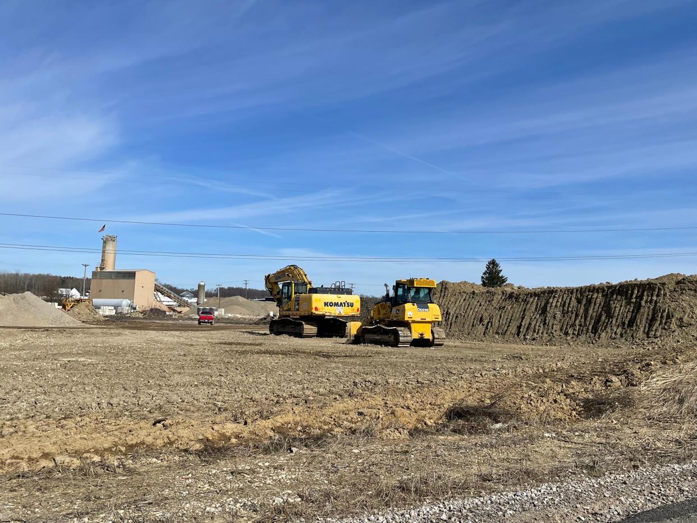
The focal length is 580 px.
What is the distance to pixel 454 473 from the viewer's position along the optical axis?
6367 mm

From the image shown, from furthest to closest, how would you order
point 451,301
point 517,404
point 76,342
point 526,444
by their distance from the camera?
1. point 451,301
2. point 76,342
3. point 517,404
4. point 526,444

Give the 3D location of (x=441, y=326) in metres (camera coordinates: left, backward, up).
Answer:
(-6.51, -40.56, -4.55)

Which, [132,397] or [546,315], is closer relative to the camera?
[132,397]

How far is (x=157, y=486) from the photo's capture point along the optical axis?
578 cm

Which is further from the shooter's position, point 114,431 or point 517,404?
point 517,404

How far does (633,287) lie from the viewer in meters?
32.0

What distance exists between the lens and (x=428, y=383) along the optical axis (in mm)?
13430

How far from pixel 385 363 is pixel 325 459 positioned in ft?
36.4

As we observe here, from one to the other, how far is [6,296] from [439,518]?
55188 mm

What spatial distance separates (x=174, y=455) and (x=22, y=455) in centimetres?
182

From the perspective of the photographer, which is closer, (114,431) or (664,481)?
(664,481)

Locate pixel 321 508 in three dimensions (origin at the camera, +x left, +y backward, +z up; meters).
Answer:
(0.24, -5.24, -2.22)

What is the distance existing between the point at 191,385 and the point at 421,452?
6.63m

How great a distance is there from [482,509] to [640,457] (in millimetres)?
3055

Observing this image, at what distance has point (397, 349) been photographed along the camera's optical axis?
24344 millimetres

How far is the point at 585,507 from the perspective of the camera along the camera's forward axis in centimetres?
561

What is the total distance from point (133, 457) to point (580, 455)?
18.1 ft

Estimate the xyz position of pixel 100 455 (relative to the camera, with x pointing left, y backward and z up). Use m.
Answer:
(3.05, -7.16, -2.38)

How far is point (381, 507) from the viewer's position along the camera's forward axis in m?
5.36

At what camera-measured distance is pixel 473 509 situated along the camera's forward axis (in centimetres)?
539

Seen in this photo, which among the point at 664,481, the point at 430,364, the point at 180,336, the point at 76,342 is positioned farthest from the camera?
the point at 180,336

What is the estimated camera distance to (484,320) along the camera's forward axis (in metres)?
38.2
